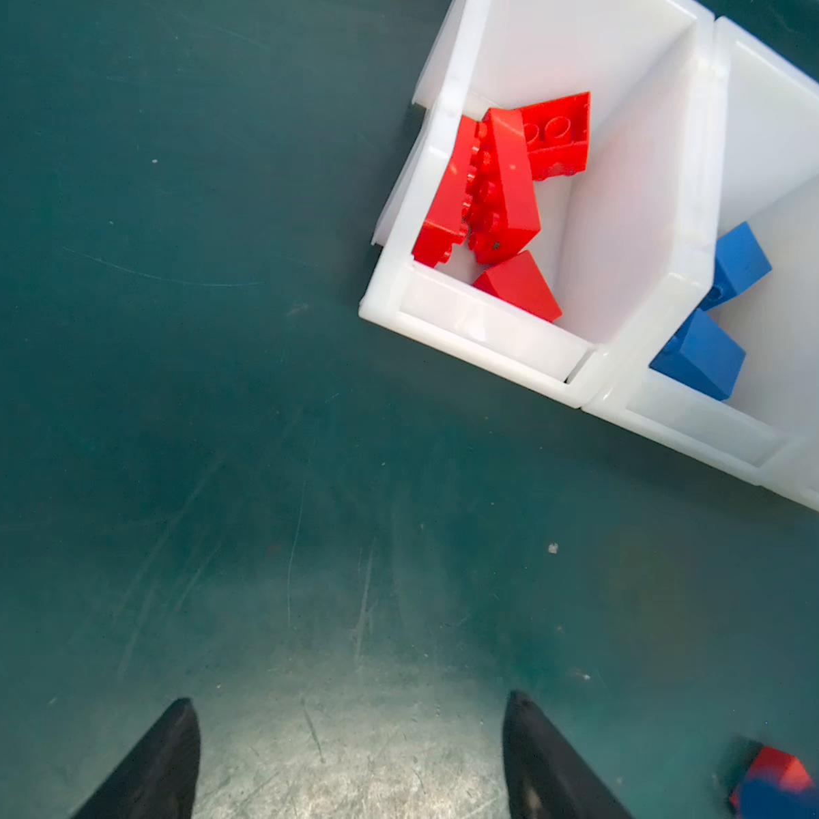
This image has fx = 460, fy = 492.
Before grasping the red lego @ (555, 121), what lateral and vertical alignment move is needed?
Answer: 4.5 inches right, 4.5 inches up.
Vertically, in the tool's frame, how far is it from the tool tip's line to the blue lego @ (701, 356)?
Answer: 0.4 inches up.
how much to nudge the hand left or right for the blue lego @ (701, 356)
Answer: 7.3 inches right.
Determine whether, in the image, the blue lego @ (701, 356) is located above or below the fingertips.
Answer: Above.
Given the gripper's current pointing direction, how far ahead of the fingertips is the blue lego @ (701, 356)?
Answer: About 6.6 inches.
